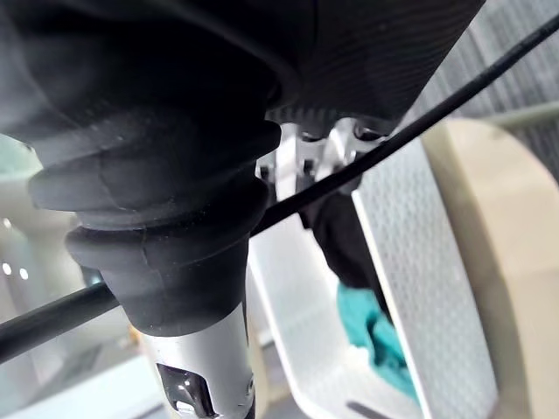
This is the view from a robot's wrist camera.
Prompt: How far from the camera would you say the point at (x=236, y=318) is?
Response: about 7.7 cm

Prompt: How far from the camera would you say the point at (x=411, y=84) is?
Response: about 7.3 cm

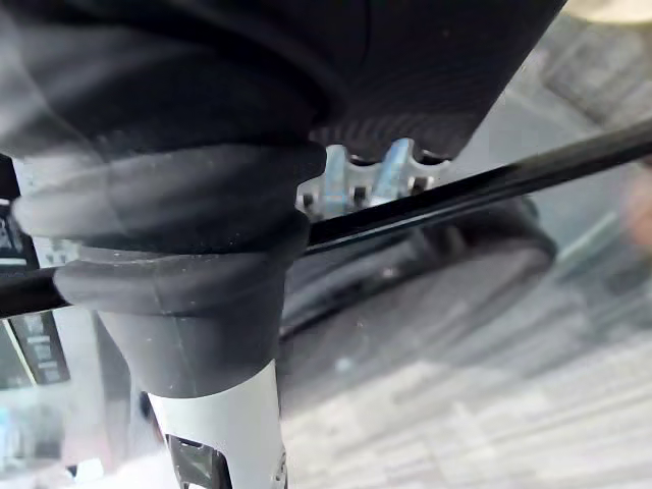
Prompt: How far from the camera would you say the point at (x=116, y=42) is?
Response: about 3.4 cm

Prompt: How far from the camera would you say the point at (x=176, y=468) is?
Response: about 7.9 cm

